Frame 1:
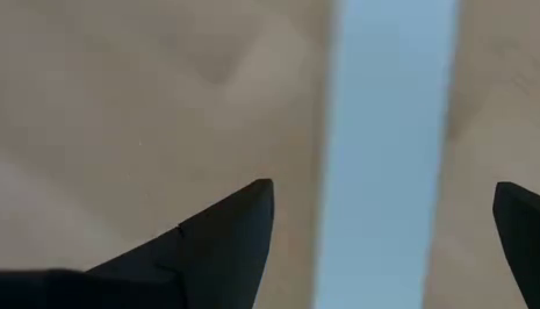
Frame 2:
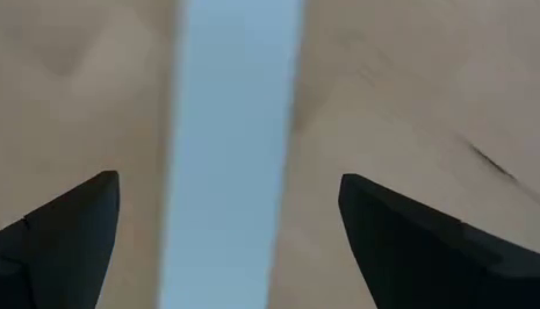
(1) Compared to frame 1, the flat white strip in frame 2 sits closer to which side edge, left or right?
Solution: Left.
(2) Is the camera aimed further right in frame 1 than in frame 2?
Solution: No.
